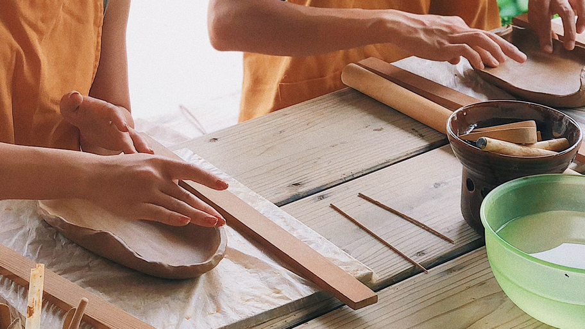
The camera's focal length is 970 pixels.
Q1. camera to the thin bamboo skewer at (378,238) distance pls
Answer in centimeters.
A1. The camera is 125.0 centimeters from the thin bamboo skewer at (378,238).

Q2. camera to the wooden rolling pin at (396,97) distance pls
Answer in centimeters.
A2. The camera is 155.6 centimeters from the wooden rolling pin at (396,97).

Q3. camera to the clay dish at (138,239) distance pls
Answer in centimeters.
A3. The camera is 121.7 centimeters from the clay dish at (138,239).

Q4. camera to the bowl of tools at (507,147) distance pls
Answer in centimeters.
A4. The camera is 119.7 centimeters from the bowl of tools at (507,147).

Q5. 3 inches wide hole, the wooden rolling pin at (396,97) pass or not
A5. yes

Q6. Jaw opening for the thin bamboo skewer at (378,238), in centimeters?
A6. Something like 0.5 centimeters.

